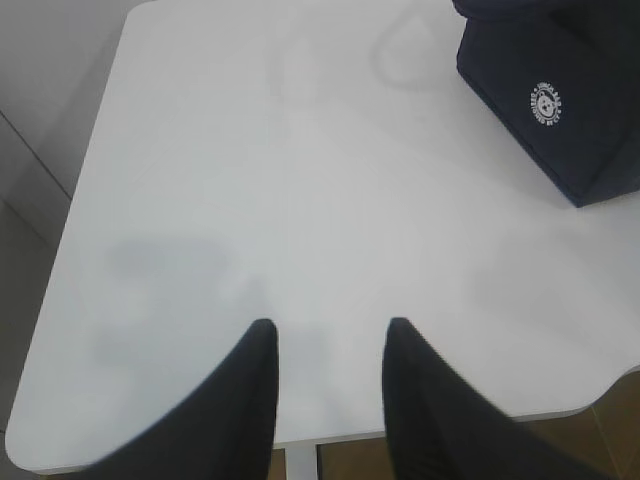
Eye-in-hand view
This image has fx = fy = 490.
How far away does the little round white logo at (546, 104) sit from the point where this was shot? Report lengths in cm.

40.0 cm

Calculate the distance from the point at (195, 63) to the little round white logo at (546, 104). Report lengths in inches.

16.1 in

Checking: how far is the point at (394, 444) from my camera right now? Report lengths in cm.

10.2 cm

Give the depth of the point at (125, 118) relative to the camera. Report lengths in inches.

22.1 in

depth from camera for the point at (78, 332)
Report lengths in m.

0.400 m

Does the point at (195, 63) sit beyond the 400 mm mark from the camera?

yes

